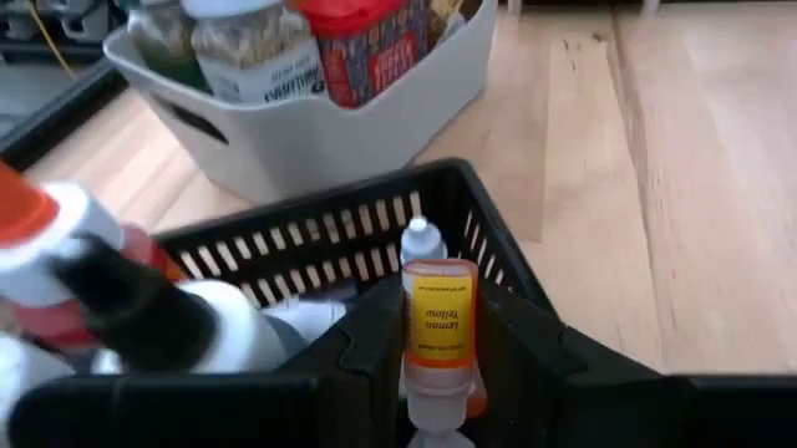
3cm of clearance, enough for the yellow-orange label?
Yes
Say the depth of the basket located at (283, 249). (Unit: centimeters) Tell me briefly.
Estimated at 16cm.
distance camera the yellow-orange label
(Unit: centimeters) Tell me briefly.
About 9cm.
